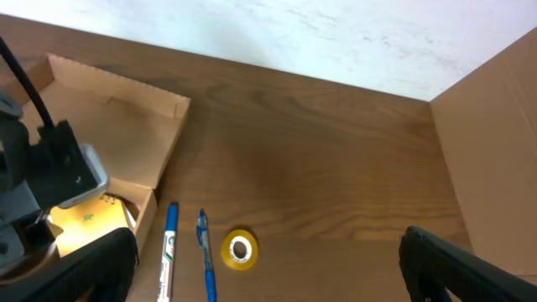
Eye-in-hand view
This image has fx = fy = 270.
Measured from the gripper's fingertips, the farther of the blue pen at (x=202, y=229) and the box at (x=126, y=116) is the box.
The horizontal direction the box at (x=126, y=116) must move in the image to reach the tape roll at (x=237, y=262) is right.
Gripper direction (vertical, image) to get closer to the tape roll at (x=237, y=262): down.
